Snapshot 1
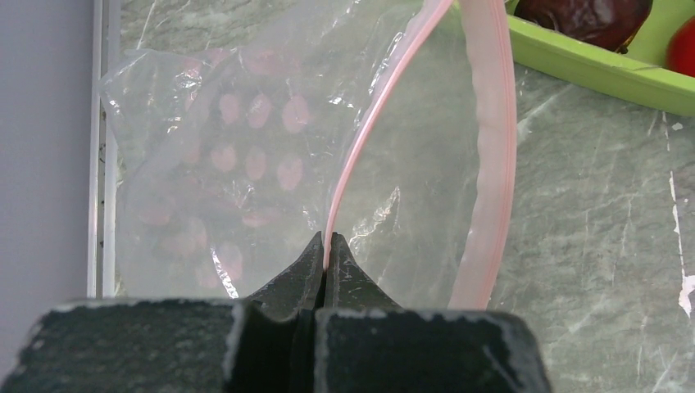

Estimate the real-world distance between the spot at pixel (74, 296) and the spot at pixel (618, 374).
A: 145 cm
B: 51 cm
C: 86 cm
B
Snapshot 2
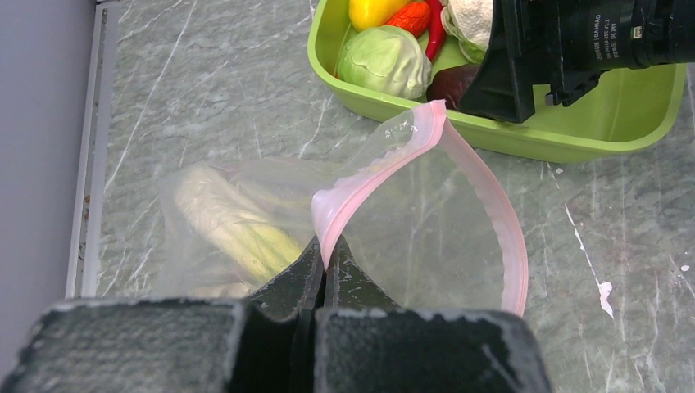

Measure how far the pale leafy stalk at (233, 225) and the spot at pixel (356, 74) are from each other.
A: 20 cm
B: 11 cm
A
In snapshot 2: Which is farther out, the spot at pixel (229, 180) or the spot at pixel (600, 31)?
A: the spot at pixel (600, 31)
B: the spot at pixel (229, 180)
B
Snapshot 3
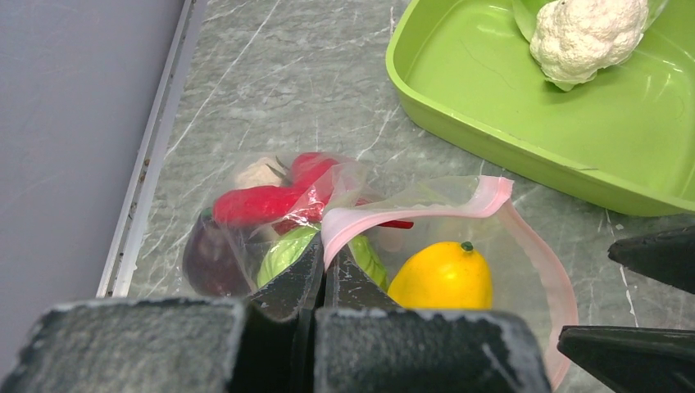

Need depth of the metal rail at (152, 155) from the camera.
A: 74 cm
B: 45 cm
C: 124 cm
B
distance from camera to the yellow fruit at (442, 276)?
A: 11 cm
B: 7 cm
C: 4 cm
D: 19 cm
D
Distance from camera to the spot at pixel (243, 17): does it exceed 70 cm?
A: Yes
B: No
B
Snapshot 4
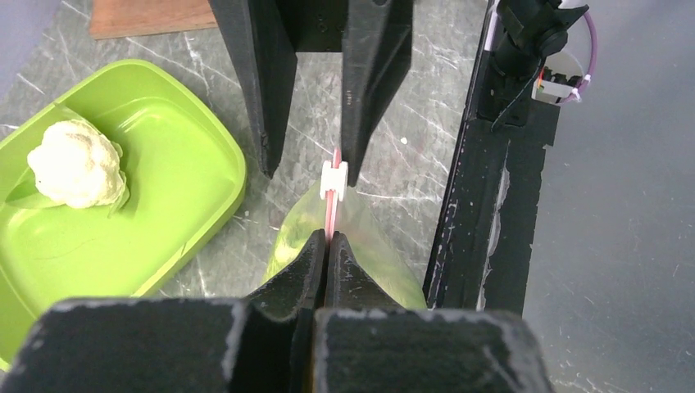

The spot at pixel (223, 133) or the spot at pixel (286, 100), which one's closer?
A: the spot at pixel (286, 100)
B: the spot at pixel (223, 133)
A
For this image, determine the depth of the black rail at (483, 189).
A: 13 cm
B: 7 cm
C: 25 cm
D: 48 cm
D
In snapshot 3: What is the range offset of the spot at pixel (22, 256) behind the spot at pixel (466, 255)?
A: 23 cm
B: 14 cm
B
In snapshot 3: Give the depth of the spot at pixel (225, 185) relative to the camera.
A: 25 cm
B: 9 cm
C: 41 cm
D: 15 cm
C
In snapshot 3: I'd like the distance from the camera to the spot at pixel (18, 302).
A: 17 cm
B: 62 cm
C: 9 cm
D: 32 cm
D
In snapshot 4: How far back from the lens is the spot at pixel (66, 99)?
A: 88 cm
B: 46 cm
B
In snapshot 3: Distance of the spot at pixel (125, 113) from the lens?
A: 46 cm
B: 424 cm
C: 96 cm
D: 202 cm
A
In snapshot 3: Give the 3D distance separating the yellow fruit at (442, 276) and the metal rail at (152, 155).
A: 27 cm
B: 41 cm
B
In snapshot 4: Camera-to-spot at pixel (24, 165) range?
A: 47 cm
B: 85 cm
A
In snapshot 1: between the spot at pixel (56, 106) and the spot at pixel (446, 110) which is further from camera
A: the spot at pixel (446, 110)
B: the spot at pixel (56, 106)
B
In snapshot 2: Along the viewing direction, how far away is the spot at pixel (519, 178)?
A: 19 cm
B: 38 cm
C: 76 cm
B
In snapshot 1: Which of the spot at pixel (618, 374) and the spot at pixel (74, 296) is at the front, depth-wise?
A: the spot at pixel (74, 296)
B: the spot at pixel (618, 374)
B
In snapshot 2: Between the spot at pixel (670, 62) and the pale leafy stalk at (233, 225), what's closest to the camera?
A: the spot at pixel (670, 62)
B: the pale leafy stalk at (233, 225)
A
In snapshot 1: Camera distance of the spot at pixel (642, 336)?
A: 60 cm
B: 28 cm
B
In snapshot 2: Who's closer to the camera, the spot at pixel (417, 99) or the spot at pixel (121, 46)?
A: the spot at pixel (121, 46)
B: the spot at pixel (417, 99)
B
